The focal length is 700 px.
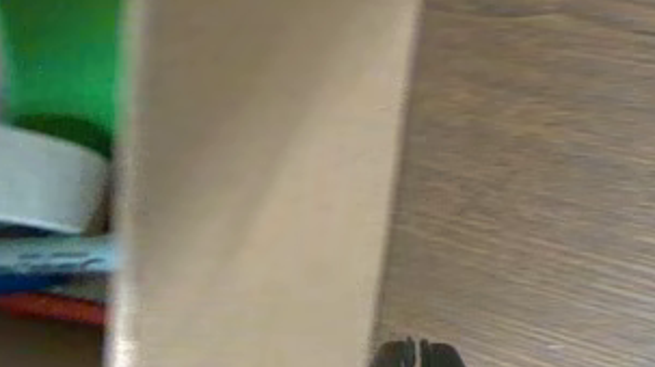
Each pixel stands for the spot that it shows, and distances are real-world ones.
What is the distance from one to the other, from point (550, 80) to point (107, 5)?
14.4cm

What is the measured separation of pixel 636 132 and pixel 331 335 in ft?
0.312

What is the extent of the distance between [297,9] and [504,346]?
4.52 inches

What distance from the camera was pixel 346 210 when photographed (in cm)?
18.5

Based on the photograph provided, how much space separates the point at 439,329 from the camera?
210 mm

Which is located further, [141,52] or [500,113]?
[500,113]

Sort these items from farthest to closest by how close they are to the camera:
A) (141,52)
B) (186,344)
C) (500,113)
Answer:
(500,113) > (186,344) > (141,52)

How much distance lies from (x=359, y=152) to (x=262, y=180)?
41mm

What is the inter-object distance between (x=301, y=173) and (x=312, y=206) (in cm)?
1.1

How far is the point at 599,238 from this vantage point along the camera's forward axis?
0.179 m

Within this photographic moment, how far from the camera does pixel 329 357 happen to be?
7.62 inches

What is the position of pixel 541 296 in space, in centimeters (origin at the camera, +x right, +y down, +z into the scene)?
(5.9, 3.1, 19.1)

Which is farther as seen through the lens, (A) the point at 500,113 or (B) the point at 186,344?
(A) the point at 500,113

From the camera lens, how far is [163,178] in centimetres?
12.7

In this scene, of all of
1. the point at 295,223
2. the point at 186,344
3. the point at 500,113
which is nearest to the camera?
the point at 186,344

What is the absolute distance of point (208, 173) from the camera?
0.445ft

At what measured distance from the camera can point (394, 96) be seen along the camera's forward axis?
19.3 cm

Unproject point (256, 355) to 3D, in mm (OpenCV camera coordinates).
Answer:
(-15, 38, 163)

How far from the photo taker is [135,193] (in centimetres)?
12.3

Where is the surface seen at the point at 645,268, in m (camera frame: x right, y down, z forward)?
(0.082, 0.022, 0.174)

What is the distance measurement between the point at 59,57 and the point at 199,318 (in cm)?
11.6

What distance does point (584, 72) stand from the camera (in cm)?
17.1
